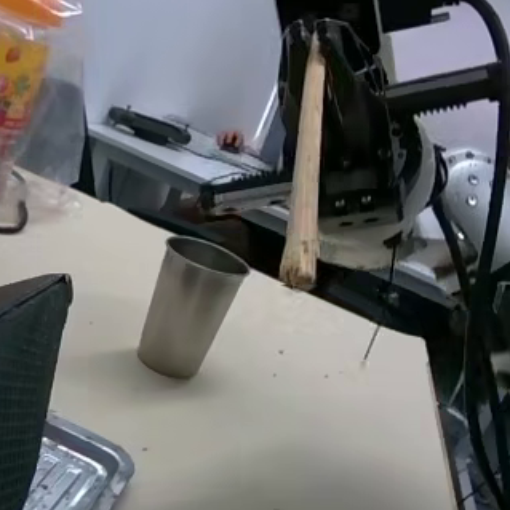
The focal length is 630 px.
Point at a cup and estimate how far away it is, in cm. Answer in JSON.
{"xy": [192, 304], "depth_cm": 42.5}
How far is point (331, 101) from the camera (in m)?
0.229
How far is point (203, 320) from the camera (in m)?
0.432
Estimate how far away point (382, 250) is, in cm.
30.4
